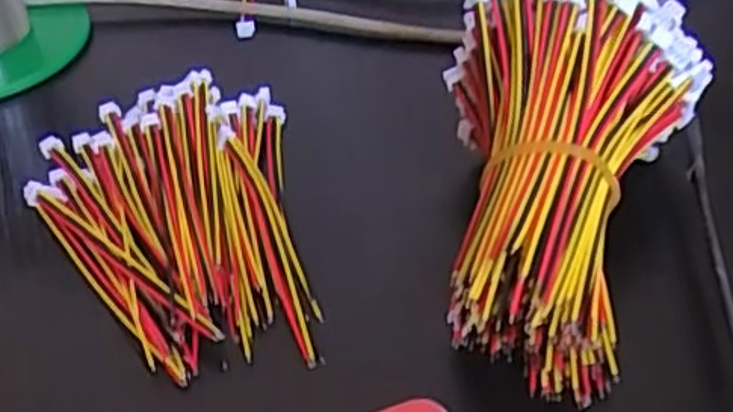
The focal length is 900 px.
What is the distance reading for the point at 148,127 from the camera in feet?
0.76

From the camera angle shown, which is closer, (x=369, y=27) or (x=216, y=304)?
(x=216, y=304)

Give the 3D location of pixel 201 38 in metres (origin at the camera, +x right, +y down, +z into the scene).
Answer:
(-0.053, -0.054, 0.289)

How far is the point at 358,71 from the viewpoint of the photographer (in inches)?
11.30

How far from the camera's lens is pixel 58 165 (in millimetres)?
229

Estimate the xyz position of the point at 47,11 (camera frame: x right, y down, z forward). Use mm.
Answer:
(-103, -63, 288)

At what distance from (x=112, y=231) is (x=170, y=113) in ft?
0.13

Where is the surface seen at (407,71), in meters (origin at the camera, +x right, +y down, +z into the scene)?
(0.013, -0.042, 0.281)

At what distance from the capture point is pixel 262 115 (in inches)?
9.30

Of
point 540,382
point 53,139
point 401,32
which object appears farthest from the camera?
point 401,32

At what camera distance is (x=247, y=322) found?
186mm

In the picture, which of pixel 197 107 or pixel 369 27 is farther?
pixel 369 27

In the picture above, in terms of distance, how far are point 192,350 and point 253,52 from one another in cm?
13.0

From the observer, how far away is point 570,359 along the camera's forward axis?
0.17 meters

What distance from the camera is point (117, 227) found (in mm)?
209

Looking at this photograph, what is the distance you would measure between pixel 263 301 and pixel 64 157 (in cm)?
7.7

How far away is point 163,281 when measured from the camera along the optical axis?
0.19 metres

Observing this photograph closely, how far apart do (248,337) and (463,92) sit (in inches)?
3.00

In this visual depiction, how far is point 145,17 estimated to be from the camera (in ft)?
0.95

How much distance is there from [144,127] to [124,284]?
0.05 meters

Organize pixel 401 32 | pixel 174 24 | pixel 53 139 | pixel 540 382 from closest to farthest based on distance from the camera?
pixel 540 382 < pixel 53 139 < pixel 401 32 < pixel 174 24

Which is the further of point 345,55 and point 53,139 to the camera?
point 345,55

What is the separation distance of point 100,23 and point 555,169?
18.0 centimetres
